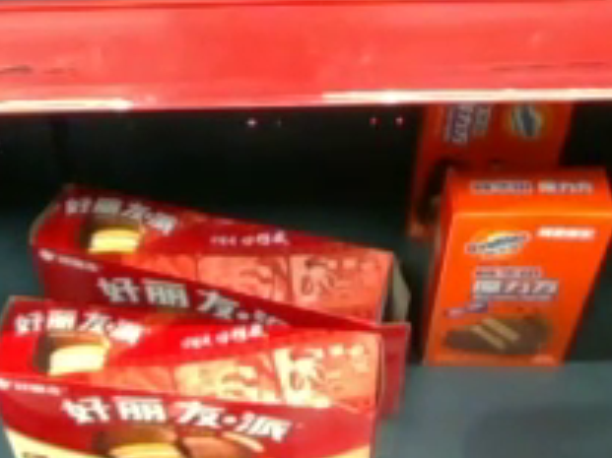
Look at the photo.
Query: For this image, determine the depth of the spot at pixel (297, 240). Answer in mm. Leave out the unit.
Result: 661
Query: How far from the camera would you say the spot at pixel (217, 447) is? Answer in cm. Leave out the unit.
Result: 61.9
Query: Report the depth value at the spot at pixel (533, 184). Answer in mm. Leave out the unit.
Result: 645
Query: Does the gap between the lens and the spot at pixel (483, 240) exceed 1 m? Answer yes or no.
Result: No.
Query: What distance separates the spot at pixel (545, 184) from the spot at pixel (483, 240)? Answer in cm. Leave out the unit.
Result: 5.5
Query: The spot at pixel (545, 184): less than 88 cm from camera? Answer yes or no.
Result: Yes.
